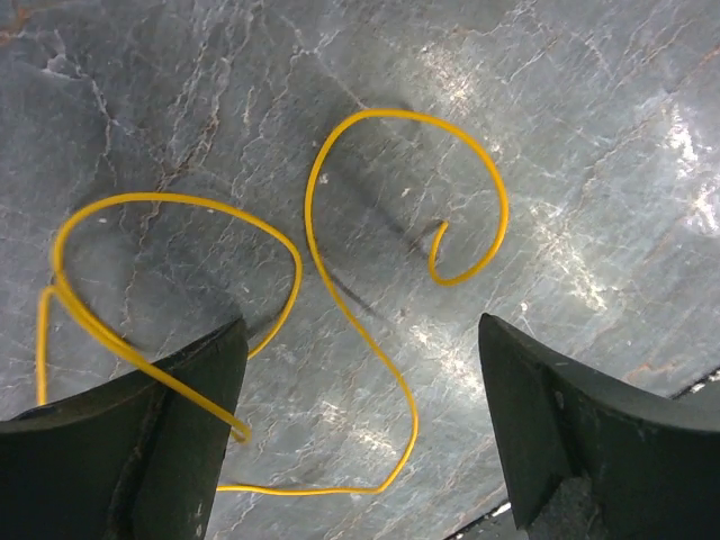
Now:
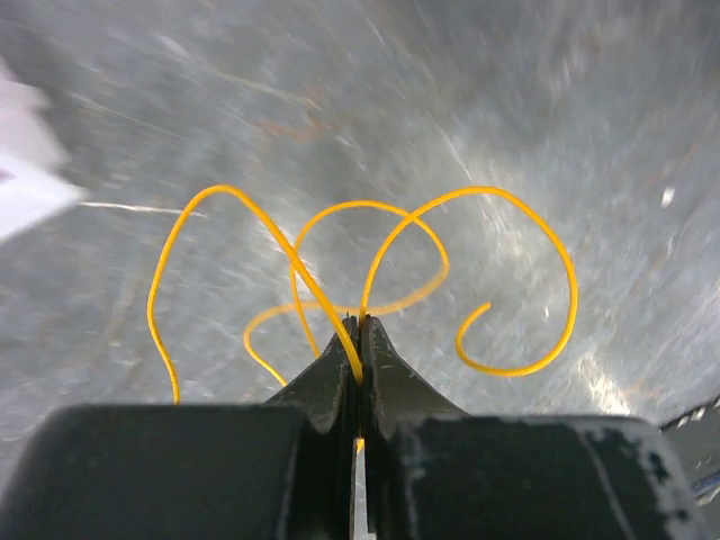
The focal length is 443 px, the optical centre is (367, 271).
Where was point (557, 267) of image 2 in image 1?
[540, 238]
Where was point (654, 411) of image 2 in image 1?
[665, 384]
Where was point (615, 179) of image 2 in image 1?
[646, 68]
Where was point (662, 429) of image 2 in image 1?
[671, 400]
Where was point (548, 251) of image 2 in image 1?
[525, 217]
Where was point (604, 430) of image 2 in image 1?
on the gripper
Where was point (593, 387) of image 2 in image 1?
hidden
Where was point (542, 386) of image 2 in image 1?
hidden
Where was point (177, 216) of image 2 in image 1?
out of view
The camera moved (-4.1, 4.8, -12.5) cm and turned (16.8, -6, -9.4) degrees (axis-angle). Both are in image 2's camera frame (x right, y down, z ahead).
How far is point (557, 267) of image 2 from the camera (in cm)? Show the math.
Match in image 1: (540, 238)
Lens distortion: small
With the camera's turn undone = (540, 238) rotated by (-16.8, 6, 9.4) degrees = (595, 406)
Shift in y = 406 − 267 = 139 px
Pixels from centre = 406 − 271 = 135 px
Depth = (focal length × move down − pixels from centre × move ahead) / shift = (443 × 4.8 − 135 × (-12.5)) / 139 = (2126.4 − (-1687.5)) / 139 = 3813.9 / 139 = 27.4 cm
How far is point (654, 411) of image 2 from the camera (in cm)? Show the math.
Match in image 1: (665, 384)
Lens distortion: small
With the camera's turn undone = (665, 384) rotated by (-16.8, 6, 9.4) degrees = (753, 624)
Shift in y = 624 − 411 = 213 px
Pixels from centre = 624 − 271 = 353 px
Depth = (focal length × move down − pixels from centre × move ahead) / shift = (443 × 4.8 − 353 × (-12.5)) / 213 = (2126.4 − (-4412.5)) / 213 = 6538.9 / 213 = 30.7 cm
